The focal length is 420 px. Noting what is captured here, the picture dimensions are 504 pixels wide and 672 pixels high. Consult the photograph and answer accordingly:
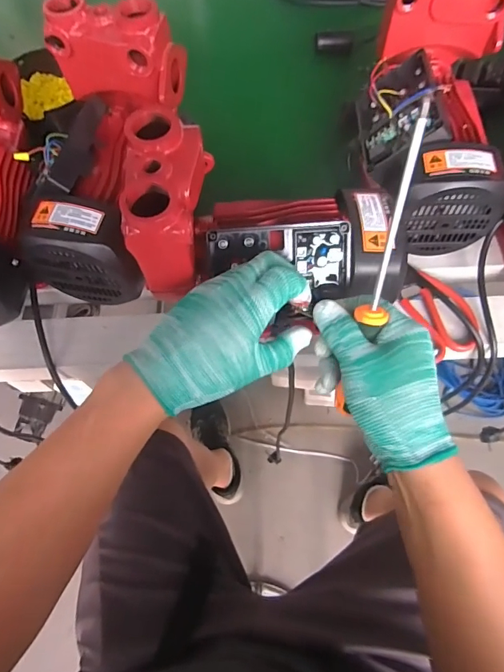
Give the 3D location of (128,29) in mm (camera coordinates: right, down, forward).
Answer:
(-115, -286, 388)

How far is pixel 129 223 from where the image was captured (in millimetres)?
296

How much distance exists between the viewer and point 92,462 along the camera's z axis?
0.28 meters

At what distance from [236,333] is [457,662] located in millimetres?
268

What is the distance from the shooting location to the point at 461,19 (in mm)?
438

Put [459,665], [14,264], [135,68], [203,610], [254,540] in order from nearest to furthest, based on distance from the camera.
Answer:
1. [459,665]
2. [135,68]
3. [14,264]
4. [203,610]
5. [254,540]

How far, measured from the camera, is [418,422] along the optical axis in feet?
0.97

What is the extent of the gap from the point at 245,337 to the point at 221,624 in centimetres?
37.2

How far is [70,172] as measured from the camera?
1.317 ft

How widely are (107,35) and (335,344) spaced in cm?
36.6

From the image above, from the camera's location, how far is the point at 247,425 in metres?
1.16

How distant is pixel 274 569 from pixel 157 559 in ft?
1.85

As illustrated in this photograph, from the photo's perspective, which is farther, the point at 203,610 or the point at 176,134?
the point at 203,610

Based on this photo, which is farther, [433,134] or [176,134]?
[433,134]

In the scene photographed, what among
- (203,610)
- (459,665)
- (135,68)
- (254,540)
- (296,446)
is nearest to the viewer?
(459,665)

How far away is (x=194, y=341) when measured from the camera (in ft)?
0.99

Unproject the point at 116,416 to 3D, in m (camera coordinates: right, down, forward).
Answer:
(-0.096, 0.057, 0.295)

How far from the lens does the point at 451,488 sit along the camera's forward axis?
0.29 m

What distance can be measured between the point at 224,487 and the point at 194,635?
0.54 meters

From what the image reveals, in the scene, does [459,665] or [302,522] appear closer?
[459,665]

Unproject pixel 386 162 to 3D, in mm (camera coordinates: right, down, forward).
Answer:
(145, -187, 450)

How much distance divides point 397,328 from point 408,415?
0.07 m

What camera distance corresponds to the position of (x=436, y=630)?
29.6cm
